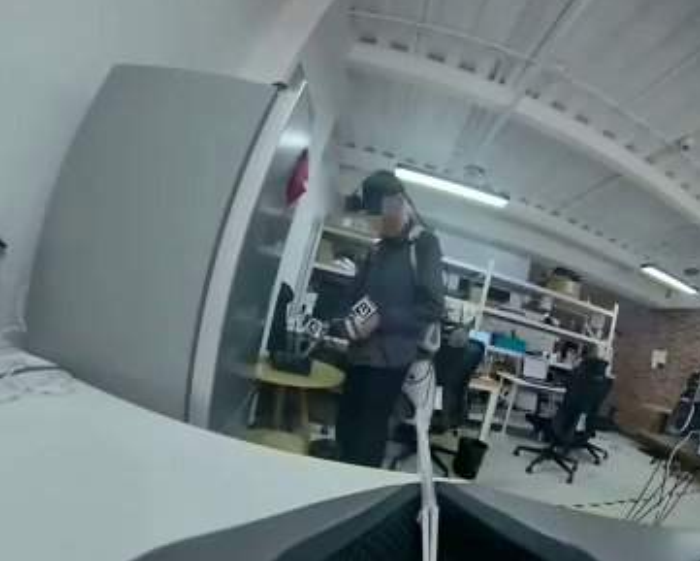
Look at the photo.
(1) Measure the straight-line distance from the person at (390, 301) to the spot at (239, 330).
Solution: 65.3 cm
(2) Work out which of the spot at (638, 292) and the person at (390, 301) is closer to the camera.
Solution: the person at (390, 301)
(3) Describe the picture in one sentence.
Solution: A person wearing dark clothes and a cap with a device at the front stands by a small round table in a workshop-like office with shelves, desks and office chairs.
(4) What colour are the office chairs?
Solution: Black
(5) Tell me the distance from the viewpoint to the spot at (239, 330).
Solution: 76.5 cm
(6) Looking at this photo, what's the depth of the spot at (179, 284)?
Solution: 62.6 cm
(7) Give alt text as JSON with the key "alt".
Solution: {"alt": "Tilted wide-angle view of a person in dark clothing holding gear with square black-and-white markers in an office with shelves and desks"}
